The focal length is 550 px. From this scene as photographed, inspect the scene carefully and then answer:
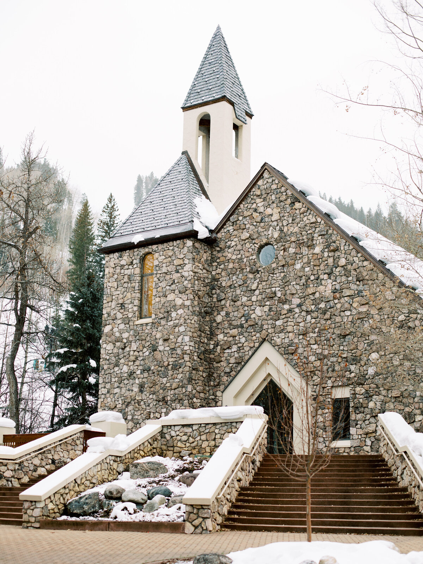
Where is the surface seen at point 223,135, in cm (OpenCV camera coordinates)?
(40, -493, 1852)

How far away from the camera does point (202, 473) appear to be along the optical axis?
8750mm

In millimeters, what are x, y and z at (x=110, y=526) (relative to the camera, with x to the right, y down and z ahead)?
(-1574, 3803, 8523)

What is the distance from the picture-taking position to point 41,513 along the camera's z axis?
8.92m

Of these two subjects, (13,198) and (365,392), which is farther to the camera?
(13,198)

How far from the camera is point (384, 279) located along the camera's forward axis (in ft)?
41.7

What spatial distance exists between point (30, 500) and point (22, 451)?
268cm

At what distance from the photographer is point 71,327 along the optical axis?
22062 mm

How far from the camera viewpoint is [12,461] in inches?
445

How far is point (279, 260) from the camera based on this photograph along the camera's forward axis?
1477 cm

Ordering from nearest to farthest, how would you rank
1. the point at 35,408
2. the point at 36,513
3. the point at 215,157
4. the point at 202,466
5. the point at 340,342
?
the point at 36,513 < the point at 202,466 < the point at 340,342 < the point at 215,157 < the point at 35,408

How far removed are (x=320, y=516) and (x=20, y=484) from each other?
6328 mm

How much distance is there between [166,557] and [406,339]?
298 inches

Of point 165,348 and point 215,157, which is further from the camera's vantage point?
point 215,157

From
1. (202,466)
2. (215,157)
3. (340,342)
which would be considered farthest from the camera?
(215,157)

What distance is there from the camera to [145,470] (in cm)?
1070

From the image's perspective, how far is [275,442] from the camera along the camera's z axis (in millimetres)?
13867

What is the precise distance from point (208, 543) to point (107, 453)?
160 inches

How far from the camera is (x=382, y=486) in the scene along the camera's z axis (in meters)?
9.33

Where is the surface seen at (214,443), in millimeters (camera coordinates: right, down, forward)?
(63, 3418, 11578)

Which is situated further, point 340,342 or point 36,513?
point 340,342

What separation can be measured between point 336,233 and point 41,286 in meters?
11.5

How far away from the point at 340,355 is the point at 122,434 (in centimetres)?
545
